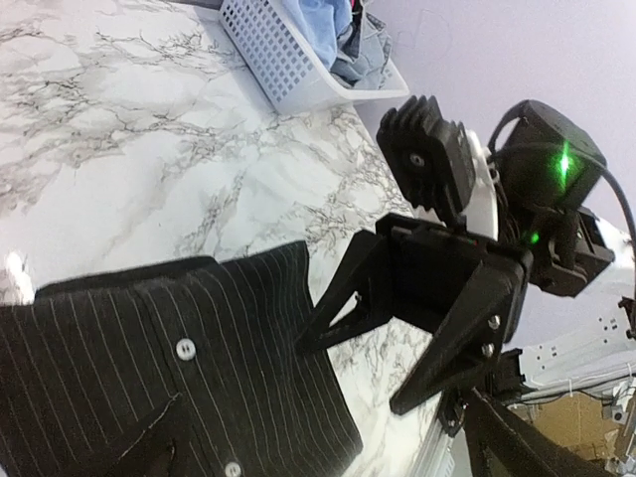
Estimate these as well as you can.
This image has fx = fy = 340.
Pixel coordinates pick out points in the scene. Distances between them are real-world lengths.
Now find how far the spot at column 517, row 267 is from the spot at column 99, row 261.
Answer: 26.1 centimeters.
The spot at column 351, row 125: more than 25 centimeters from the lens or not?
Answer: Yes.
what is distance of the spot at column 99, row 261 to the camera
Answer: 20.0 centimeters.
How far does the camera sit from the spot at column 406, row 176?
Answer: 15.9 centimeters.
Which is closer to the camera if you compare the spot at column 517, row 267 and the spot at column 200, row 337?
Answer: The spot at column 517, row 267.
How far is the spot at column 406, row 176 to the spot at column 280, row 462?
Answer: 21.6 centimeters.
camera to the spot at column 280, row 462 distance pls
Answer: 21.3 centimeters.
